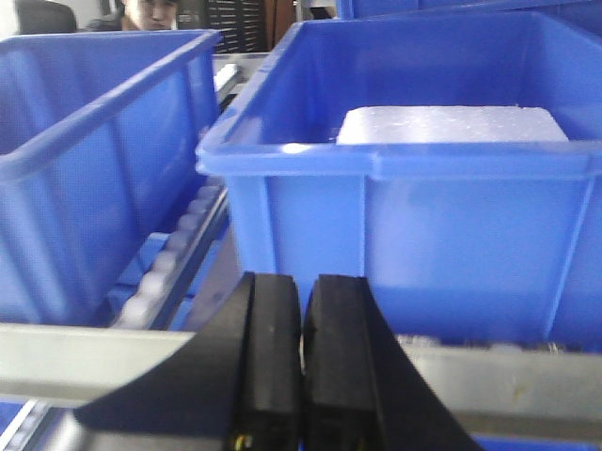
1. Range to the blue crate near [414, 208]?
313 mm
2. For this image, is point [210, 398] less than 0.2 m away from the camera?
yes
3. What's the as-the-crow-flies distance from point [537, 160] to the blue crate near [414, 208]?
78 mm
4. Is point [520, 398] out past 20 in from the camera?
no
